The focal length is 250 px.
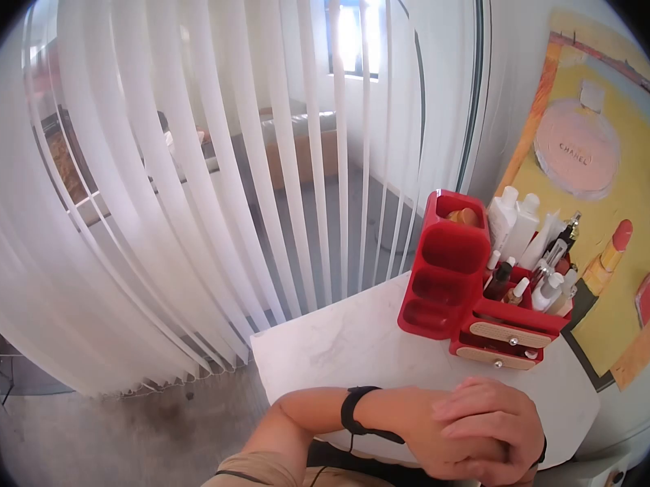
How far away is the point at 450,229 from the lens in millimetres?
360

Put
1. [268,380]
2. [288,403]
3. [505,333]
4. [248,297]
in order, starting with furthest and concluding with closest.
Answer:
1. [248,297]
2. [268,380]
3. [505,333]
4. [288,403]

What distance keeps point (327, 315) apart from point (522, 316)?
408 millimetres

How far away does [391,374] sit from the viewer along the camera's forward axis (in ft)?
1.422

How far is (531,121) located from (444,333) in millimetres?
885

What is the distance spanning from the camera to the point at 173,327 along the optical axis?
905 mm

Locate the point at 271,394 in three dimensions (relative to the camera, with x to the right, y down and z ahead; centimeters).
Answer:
(-10.5, 29.6, 41.5)

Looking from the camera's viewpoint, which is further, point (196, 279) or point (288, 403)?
point (196, 279)

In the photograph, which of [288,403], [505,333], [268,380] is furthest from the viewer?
[268,380]

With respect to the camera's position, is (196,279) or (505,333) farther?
(196,279)

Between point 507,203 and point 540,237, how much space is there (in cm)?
9.5

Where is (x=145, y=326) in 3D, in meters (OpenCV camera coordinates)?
(-0.711, 0.319, 0.756)

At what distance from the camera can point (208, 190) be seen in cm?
59.9

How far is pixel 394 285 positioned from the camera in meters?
0.585

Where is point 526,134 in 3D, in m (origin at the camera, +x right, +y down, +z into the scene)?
(0.776, -0.434, 0.654)

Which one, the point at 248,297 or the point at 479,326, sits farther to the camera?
the point at 248,297

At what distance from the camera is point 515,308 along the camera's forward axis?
32.7 cm

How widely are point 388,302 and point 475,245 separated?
26.3cm

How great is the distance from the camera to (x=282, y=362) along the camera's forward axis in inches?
18.49

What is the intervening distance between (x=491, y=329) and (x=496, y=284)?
0.324ft

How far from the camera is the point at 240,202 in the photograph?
2.237 ft

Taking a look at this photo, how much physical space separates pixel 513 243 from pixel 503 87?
941 millimetres

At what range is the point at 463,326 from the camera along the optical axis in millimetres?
394
